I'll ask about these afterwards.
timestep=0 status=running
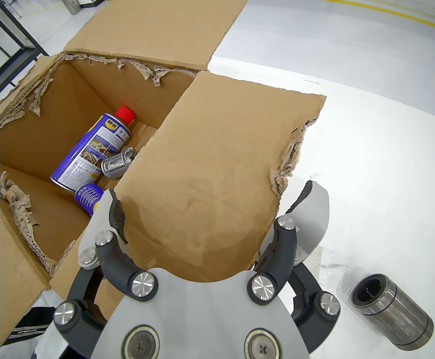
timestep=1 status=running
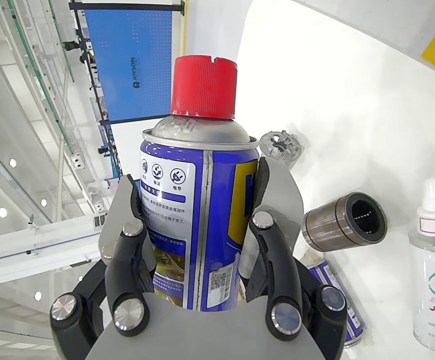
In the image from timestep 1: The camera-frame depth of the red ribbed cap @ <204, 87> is 10 centimetres.
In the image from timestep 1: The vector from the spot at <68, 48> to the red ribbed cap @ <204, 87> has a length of 578 centimetres.
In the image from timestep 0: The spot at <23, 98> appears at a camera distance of 26 centimetres.
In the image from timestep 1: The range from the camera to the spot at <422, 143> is 17 centimetres.
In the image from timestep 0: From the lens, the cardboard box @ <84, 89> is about 33 centimetres away.
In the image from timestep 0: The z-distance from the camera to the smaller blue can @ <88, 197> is 29 centimetres.
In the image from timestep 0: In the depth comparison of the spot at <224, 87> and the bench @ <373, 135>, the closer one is the spot at <224, 87>.
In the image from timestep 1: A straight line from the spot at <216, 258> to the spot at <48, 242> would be 480 centimetres long.
